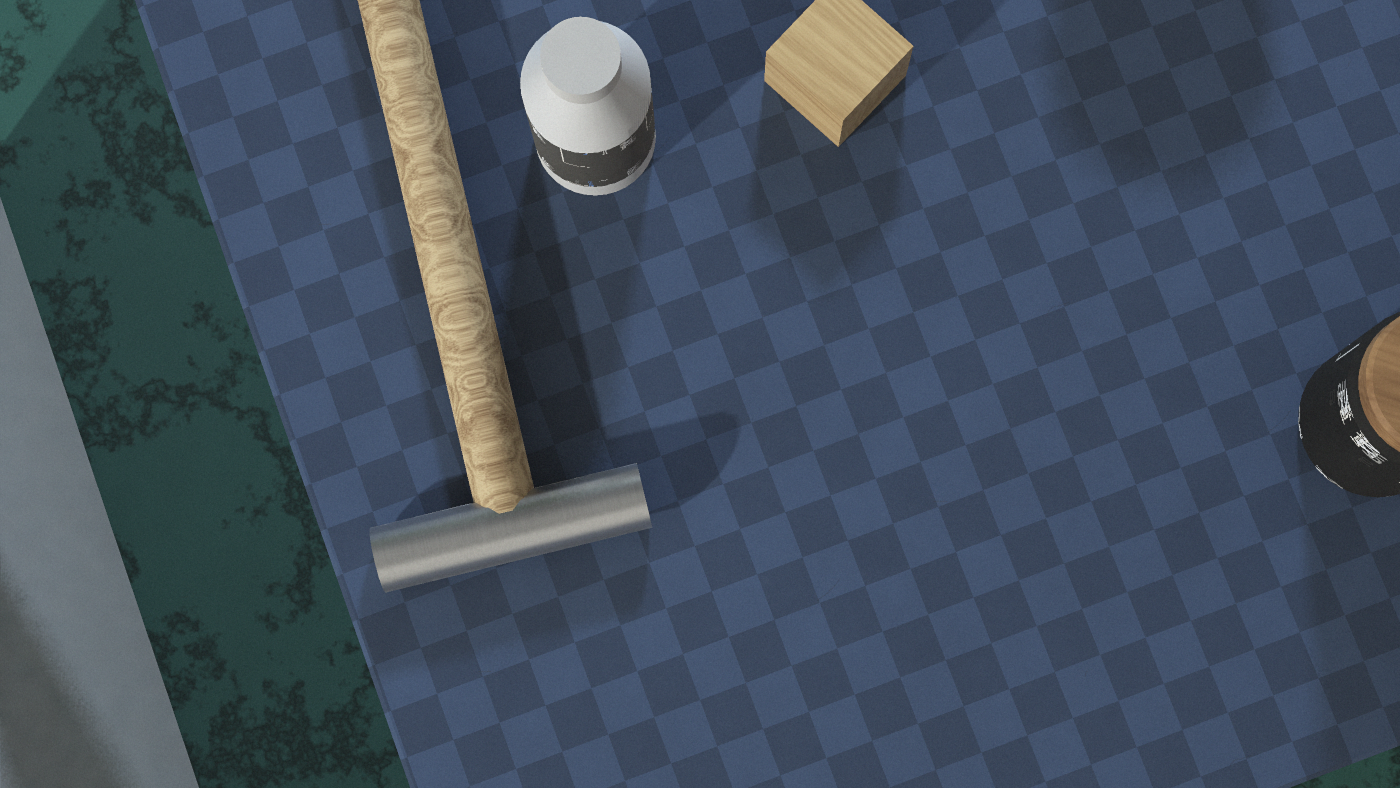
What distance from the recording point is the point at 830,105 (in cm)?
102.0

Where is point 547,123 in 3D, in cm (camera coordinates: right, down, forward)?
(-5.8, -10.4, 97.5)

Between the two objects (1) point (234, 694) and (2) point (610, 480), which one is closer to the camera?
(2) point (610, 480)

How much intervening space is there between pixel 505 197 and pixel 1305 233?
33.2cm

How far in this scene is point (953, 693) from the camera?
1.024m

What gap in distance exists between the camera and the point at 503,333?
3.442 feet

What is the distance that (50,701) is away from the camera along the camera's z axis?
141.2 cm

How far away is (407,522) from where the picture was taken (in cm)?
101.6

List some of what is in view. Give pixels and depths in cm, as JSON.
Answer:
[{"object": "hammer", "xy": [469, 352], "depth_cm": 102.2}, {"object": "block", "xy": [837, 64], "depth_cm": 102.3}]

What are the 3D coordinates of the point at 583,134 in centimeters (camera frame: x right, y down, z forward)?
(-4.5, -9.9, 97.3)

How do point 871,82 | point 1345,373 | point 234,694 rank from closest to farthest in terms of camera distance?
1. point 1345,373
2. point 871,82
3. point 234,694

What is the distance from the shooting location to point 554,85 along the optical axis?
37.21 inches

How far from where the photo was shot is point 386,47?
1.043 m

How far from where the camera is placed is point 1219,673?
1.025m

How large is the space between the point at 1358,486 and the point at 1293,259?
0.332 feet

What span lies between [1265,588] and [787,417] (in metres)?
0.205

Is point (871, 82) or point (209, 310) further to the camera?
point (209, 310)

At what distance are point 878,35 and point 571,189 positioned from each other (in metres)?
0.142
